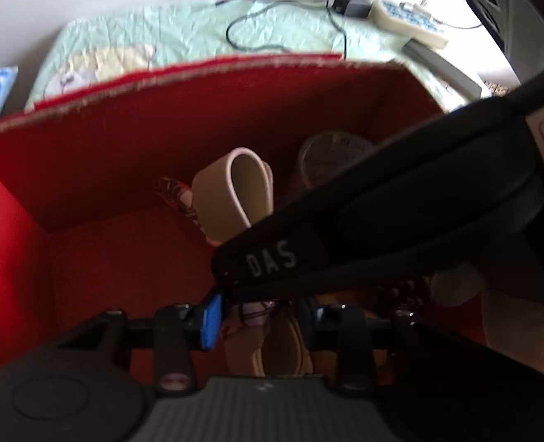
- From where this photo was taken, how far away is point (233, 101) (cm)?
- About 17.4 centimetres from the camera.
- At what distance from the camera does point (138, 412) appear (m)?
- It's roughly 0.047 metres from the lens.
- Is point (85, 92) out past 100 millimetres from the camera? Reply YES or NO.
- YES.
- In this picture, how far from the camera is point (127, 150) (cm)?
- Its depth is about 17.5 centimetres.
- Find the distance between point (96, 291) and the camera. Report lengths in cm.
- Roughly 20.7 centimetres.
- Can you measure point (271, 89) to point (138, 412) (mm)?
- 176 millimetres or so.
